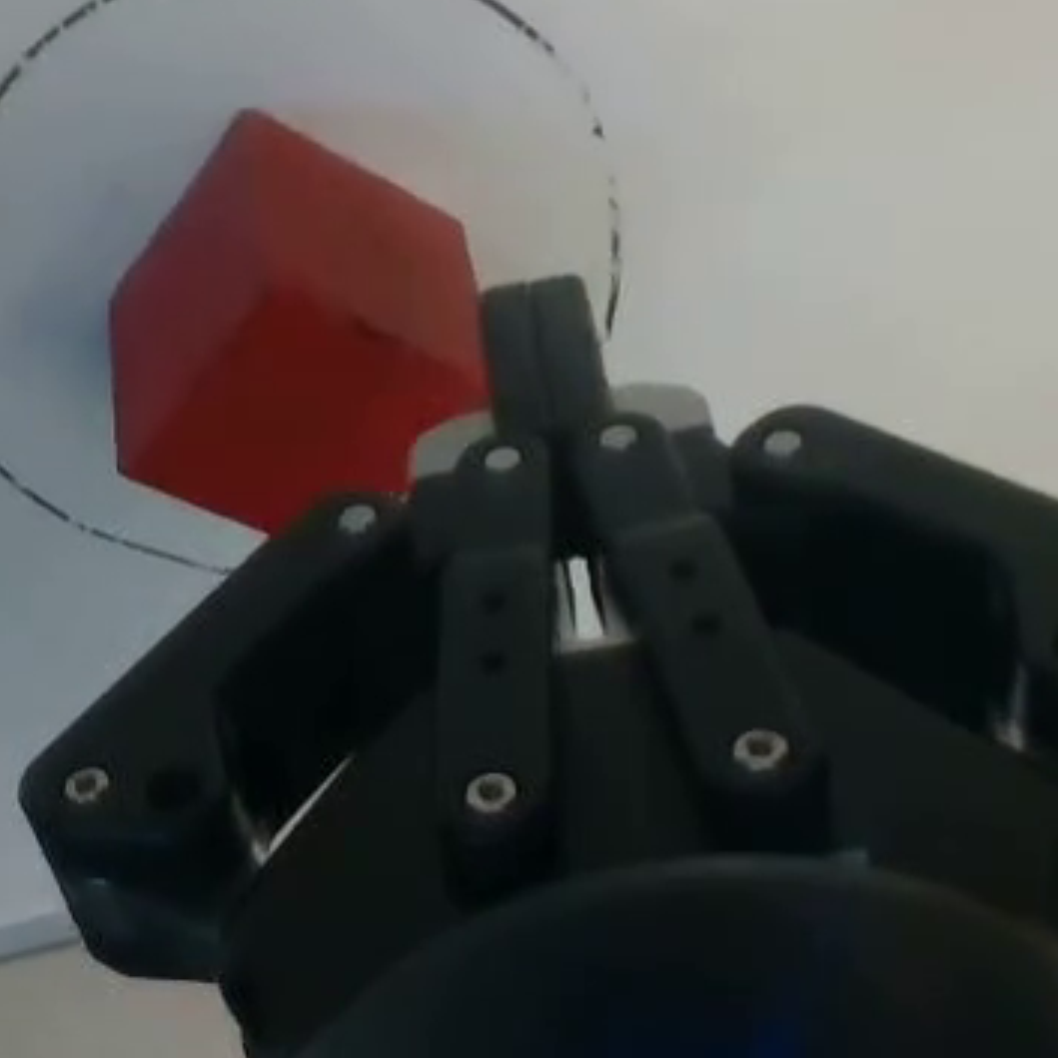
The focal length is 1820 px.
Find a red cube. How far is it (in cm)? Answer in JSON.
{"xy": [298, 316], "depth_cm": 29.9}
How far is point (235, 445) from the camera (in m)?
0.32
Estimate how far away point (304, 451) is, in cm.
32.1
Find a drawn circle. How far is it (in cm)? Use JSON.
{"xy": [424, 79], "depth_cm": 32.0}
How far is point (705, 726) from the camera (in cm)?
13.5
